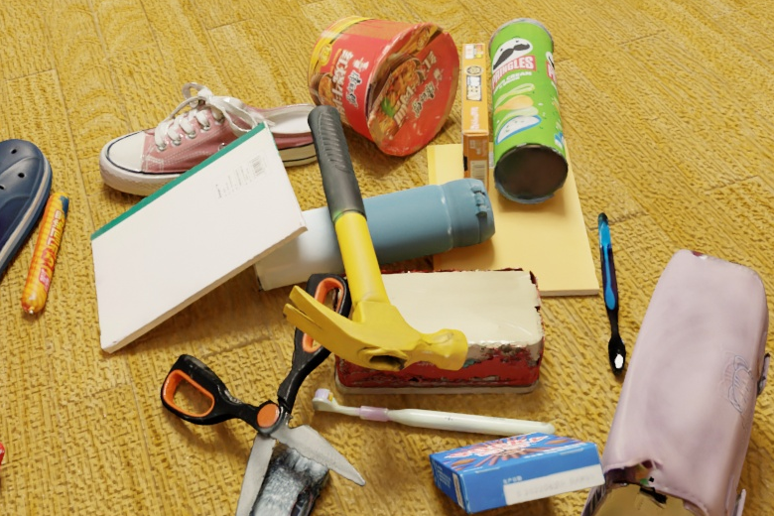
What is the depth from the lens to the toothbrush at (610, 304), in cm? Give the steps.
Opposite edges: (603, 213), (619, 375)
Physical size parallel to the image plane ≈ 14.3 cm
Apparent size = sqrt((619 - 603)^2 + (375 - 213)^2) = 163 px
Focal length ≈ 910 px
Distance from the camera = focal length * physical size / apparent size = 910 * 14.3 / 163 = 79.8 cm
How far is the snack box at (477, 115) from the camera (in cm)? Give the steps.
Opposite edges: (475, 43), (475, 178)
Physical size parallel to the image plane ≈ 13.5 cm
Apparent size = 178 - 43 = 135 px
Distance from the camera = focal length * physical size / apparent size = 910 * 13.5 / 135 = 91.0 cm
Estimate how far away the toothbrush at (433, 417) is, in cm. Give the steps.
Opposite edges: (312, 397), (551, 434)
Physical size parallel to the image plane ≈ 18.9 cm
Apparent size = sqrt((551 - 312)^2 + (434 - 397)^2) = 242 px
Distance from the camera = focal length * physical size / apparent size = 910 * 18.9 / 242 = 71.1 cm
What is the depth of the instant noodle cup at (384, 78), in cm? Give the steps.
Opposite edges: (308, 83), (458, 83)
Physical size parallel to the image plane ≈ 15.6 cm
Apparent size = 458 - 308 = 150 px
Distance from the camera = focal length * physical size / apparent size = 910 * 15.6 / 150 = 94.6 cm
